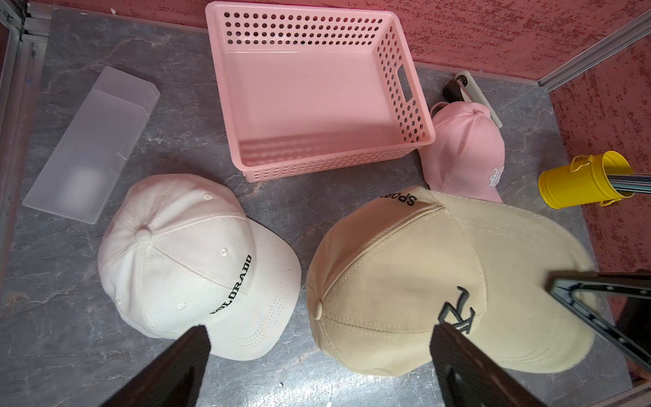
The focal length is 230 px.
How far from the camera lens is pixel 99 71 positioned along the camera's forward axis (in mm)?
355

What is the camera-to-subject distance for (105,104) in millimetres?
326

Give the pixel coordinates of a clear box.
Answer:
(90, 140)

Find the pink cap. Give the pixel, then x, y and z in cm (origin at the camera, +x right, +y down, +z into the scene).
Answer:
[465, 148], at (24.5, -9.0, 41.6)

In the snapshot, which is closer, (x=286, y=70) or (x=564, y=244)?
(x=564, y=244)

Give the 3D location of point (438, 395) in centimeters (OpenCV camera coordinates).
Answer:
(19.3, 30.7, 40.4)

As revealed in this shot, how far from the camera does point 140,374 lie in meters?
0.068

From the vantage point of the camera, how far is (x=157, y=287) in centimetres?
22.4

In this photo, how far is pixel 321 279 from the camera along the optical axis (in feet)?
0.692

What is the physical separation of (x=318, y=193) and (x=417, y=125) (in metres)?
0.217

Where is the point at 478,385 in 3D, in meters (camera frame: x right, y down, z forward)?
(0.045, 0.050, 0.070)

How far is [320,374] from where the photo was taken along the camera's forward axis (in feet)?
1.173

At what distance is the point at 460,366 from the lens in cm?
7.9

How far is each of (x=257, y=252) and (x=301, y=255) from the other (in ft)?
0.240

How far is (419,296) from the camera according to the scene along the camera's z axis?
0.199 meters

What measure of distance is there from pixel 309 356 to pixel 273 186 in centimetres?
25.7

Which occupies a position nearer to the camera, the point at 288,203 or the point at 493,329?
the point at 493,329

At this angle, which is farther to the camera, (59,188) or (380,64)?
(380,64)

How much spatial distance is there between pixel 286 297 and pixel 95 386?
0.248m
